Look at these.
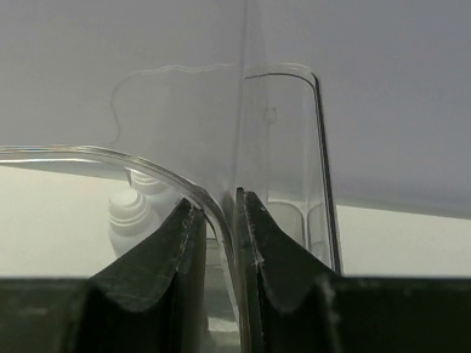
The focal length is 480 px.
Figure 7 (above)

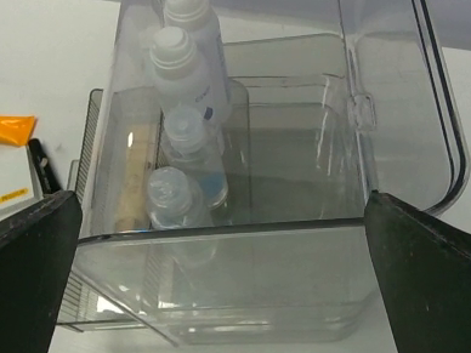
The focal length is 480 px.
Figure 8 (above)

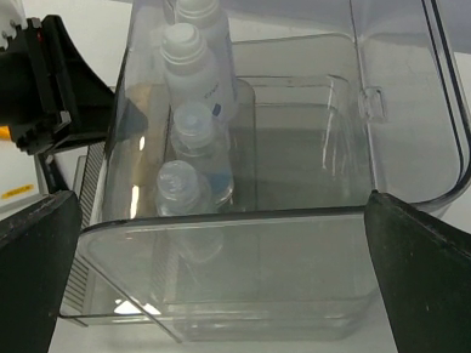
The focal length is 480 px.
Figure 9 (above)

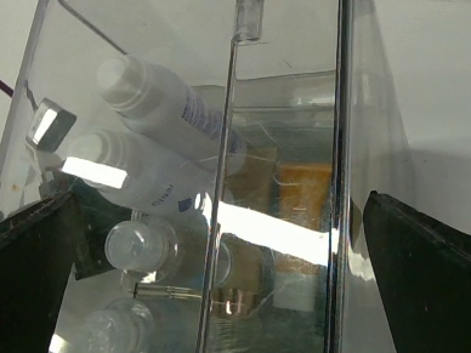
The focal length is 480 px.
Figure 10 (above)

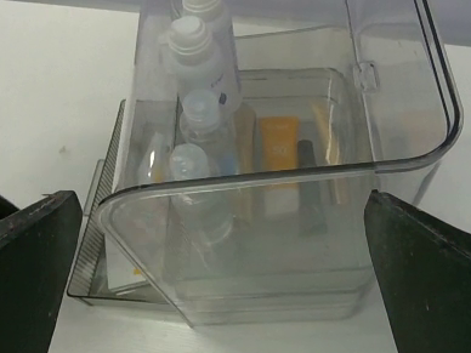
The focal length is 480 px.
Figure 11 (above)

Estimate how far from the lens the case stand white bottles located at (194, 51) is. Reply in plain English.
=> About 348 millimeters from the camera.
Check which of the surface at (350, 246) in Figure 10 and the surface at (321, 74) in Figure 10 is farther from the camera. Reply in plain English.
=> The surface at (321, 74) in Figure 10 is farther.
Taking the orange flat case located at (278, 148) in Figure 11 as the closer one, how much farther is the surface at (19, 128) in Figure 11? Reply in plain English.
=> By about 137 millimeters.
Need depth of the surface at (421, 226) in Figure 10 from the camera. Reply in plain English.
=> Looks like 111 millimeters.
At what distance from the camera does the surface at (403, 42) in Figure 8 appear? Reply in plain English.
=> 247 millimeters or so.
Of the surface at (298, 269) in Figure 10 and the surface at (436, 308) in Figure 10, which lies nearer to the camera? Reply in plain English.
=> Looks like the surface at (436, 308) in Figure 10.
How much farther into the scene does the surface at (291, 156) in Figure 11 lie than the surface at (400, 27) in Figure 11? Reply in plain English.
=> Depth difference is 240 millimeters.
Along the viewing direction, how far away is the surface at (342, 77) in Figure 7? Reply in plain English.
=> 571 millimeters from the camera.
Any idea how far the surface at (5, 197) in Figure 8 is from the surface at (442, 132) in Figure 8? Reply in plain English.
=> 508 millimeters
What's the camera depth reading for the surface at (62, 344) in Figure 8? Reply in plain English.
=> The depth is 492 millimeters.
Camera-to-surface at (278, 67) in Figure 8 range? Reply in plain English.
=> The depth is 465 millimeters.
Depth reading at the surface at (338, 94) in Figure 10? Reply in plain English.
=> It's roughly 139 millimeters from the lens.
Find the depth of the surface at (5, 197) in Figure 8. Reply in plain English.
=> 560 millimeters from the camera.
